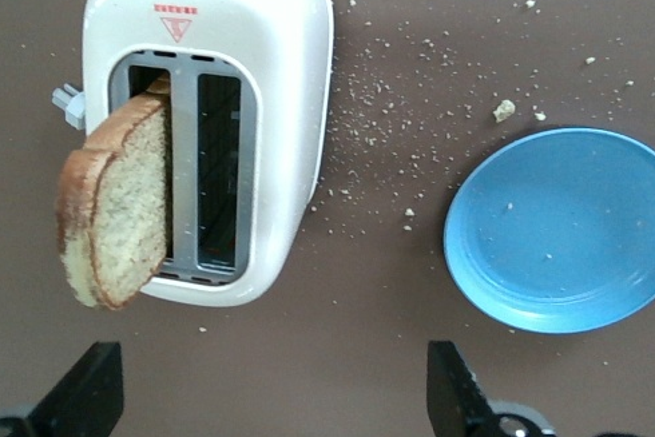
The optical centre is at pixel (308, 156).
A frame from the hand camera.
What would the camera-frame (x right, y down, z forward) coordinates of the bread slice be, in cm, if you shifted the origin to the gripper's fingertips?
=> (-9.0, -3.8, 10.0)
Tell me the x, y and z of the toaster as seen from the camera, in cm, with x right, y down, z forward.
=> (-4.1, -7.1, 27.1)
